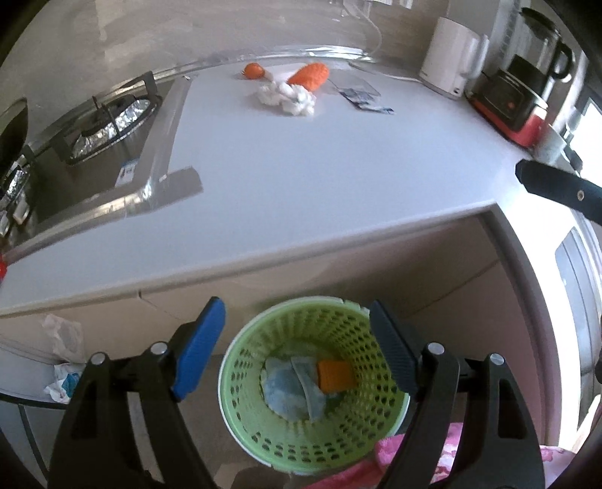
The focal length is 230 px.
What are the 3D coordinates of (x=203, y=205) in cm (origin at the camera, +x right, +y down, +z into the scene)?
(-8.7, -3.7, 20.2)

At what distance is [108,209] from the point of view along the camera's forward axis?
0.190m

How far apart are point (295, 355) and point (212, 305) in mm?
436

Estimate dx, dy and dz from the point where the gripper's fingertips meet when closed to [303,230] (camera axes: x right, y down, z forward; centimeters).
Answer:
(0.5, -4.7, 6.3)

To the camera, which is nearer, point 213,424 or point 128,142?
point 128,142

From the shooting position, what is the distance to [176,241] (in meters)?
0.181

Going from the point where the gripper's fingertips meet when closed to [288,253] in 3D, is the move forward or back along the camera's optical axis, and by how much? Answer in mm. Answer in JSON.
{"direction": "forward", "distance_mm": 58}

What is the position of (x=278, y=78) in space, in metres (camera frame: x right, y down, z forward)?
(-0.036, -0.321, 0.361)

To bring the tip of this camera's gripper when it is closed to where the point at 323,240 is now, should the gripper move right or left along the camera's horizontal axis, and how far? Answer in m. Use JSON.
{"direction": "right", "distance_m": 0.022}

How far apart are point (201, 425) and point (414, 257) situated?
0.967 meters

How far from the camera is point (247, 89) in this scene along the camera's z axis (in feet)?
1.127

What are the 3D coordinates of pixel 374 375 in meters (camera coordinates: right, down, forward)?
(0.139, 0.231, 0.348)

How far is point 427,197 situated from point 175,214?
10.35 inches

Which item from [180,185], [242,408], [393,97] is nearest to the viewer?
[180,185]

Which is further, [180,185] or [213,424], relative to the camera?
[213,424]

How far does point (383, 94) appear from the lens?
372mm

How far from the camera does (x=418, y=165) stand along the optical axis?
254 mm

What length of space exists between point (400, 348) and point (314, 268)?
0.605 ft

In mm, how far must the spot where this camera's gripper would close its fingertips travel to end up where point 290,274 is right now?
127

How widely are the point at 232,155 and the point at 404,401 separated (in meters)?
0.392

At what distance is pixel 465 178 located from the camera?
25.5 centimetres

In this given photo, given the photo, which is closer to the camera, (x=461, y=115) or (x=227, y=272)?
(x=227, y=272)

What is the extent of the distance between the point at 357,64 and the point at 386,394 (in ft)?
2.518

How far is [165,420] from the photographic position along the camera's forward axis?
40 millimetres

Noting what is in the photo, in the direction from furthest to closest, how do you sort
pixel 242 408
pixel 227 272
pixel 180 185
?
pixel 242 408, pixel 180 185, pixel 227 272

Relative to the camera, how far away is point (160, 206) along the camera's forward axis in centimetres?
19.9

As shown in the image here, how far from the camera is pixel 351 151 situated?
9.99 inches
